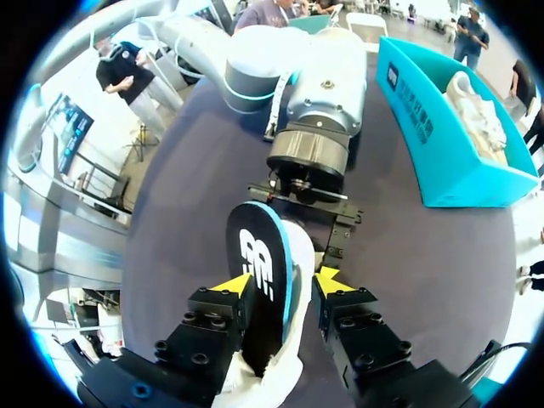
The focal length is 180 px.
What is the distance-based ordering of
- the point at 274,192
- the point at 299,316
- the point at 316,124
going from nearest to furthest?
the point at 299,316
the point at 316,124
the point at 274,192

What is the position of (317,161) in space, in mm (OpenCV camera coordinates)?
(24, -34, 122)

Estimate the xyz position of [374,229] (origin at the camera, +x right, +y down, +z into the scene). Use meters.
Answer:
(0.126, 0.029, 0.226)

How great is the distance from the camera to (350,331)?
0.061 metres

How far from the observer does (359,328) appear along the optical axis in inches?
2.42

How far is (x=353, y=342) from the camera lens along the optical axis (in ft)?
0.174

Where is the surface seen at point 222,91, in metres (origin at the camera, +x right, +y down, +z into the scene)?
(-0.111, -0.212, 0.258)

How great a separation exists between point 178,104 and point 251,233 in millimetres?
2065

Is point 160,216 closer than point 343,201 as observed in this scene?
No

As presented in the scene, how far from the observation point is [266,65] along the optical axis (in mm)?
173

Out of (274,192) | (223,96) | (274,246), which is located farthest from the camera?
(223,96)

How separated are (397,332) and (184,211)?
16.23 inches

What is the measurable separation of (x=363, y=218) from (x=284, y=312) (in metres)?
0.173

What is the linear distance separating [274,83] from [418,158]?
0.827ft

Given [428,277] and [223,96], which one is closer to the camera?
[428,277]

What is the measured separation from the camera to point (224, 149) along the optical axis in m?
0.340

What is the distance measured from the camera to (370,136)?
28.0 cm

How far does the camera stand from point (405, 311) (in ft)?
0.571

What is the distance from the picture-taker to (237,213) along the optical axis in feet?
0.417

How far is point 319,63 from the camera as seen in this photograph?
0.165m

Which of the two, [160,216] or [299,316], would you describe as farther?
[160,216]

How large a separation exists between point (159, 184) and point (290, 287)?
1.343 ft

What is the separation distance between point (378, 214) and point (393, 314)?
0.477ft
